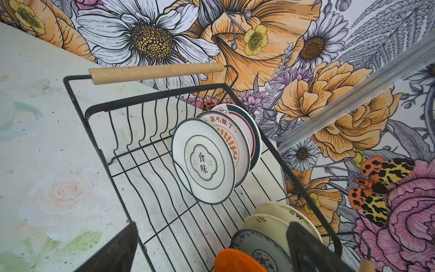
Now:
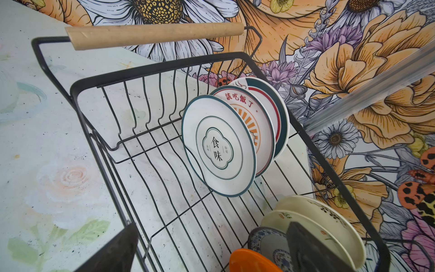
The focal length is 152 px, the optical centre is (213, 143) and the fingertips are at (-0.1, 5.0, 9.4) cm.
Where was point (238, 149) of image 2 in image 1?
[221, 163]
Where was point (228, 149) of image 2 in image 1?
[212, 163]
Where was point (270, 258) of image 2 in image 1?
[250, 256]
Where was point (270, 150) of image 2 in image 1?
[247, 163]
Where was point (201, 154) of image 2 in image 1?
[188, 168]
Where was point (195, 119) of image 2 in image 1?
[184, 137]
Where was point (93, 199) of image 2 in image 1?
[87, 211]
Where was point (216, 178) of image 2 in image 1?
[202, 188]
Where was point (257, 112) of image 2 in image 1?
[235, 132]
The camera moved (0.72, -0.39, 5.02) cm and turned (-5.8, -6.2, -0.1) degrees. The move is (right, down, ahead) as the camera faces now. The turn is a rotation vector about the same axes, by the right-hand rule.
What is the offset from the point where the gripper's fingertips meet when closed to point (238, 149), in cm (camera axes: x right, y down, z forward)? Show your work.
Match in image 1: (221, 163)
Lens distortion: small
Corrected for the turn = (221, 163) rotated by (5.8, 6.2, 0.1) degrees = (238, 148)
Disparity in y = 148 - 149 = -1 px, too small to triangulate
Estimated depth ≈ 24.9 cm
Right of the camera = (x - centre x) · depth / focal length = (238 - 213) · 24.9 / 152 = 4.1 cm
Down from the camera = (y - centre y) · depth / focal length = (149 - 143) · 24.9 / 152 = 1.0 cm
Offset = (right, down, depth) - fingertips = (4.1, 1.0, 24.9) - (-0.1, 5.0, 9.4) = (4.2, -4.0, 15.5) cm
Is that point where the fingertips would close? no
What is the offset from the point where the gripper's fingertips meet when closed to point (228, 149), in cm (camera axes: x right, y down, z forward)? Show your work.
Match in image 1: (212, 163)
Lens distortion: small
Corrected for the turn = (212, 163) rotated by (5.8, 6.2, 0.1) degrees = (228, 148)
Disparity in y = 148 - 149 = -1 px, too small to triangulate
Estimated depth ≈ 26.6 cm
Right of the camera ≈ 2.6 cm
Down from the camera ≈ 0.9 cm
Offset = (right, down, depth) - fingertips = (2.6, 0.9, 26.6) - (-0.1, 5.0, 9.4) = (2.7, -4.1, 17.2) cm
Is that point where the fingertips would close? no
